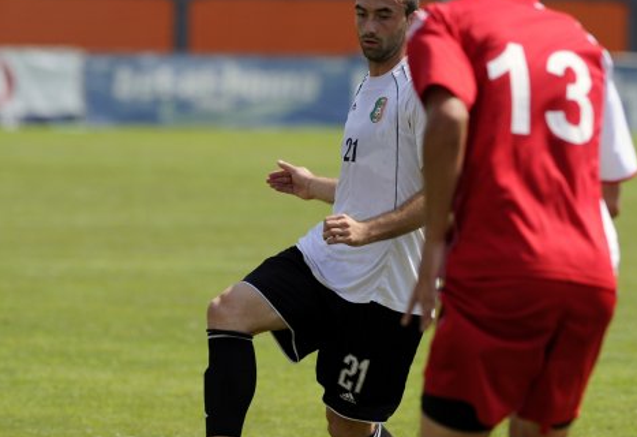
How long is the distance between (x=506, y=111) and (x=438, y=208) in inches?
14.2

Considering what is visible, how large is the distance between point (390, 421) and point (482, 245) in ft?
33.0

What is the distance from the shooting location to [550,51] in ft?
31.9

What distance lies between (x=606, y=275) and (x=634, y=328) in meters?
16.3

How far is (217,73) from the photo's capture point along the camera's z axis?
76.7 metres

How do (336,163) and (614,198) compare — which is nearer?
(614,198)

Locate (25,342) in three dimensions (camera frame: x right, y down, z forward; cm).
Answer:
(-182, 76, 2398)

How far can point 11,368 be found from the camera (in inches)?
869

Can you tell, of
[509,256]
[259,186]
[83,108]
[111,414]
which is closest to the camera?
[509,256]

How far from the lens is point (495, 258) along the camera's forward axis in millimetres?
9584

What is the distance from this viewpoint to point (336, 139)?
222 ft

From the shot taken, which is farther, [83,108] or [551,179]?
[83,108]

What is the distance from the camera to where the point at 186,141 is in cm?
6797

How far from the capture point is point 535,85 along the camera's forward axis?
9.63 meters

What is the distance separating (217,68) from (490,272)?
67263 millimetres

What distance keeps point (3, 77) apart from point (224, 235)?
38.3m

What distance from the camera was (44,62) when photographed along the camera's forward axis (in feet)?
247

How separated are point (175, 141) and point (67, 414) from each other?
48.5 m

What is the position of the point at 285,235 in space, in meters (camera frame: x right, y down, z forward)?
(-0.31, 0.16, 37.19)

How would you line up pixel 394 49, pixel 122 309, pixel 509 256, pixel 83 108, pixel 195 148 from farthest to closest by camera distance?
pixel 83 108
pixel 195 148
pixel 122 309
pixel 394 49
pixel 509 256

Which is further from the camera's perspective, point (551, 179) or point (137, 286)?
point (137, 286)

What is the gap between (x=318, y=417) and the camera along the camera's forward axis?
64.8 feet

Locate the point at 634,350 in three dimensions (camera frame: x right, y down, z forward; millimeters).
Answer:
(1981, 824, 24220)
